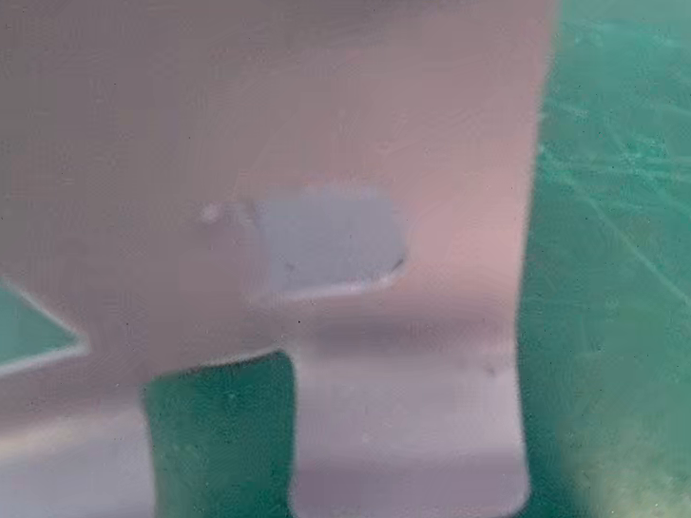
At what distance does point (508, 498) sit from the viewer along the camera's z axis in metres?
0.089

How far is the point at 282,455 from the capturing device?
9.1 cm

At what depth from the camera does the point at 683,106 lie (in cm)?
8.8

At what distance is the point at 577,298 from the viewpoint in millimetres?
89

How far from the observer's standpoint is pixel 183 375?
0.091 metres

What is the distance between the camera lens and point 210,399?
0.091 metres

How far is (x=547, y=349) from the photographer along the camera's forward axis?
0.089 meters

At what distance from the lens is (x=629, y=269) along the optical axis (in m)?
0.088

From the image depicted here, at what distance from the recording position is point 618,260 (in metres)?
0.088
